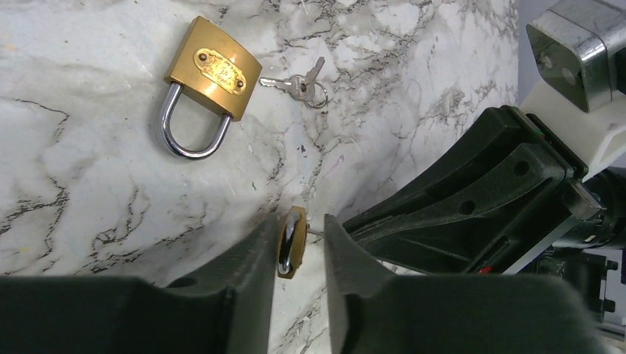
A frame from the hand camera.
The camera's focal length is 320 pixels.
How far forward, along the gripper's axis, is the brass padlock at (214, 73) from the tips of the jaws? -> 43 mm
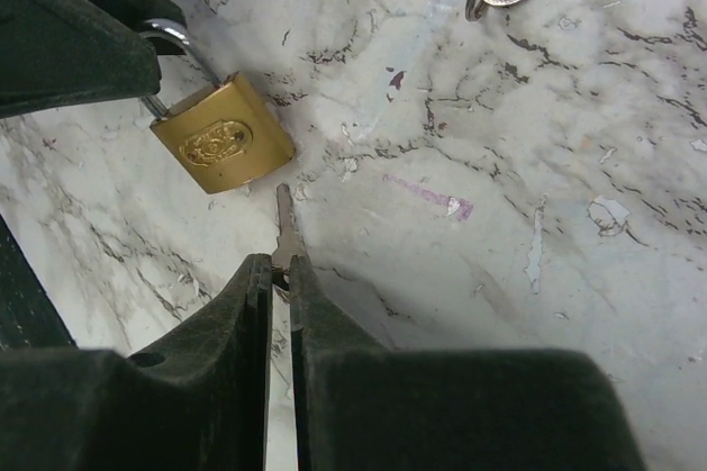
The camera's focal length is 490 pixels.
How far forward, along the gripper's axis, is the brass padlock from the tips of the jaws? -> 31 mm
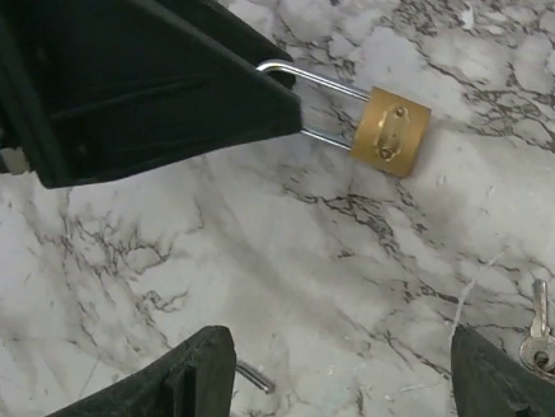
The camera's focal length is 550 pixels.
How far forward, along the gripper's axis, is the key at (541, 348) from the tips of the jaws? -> 27 mm
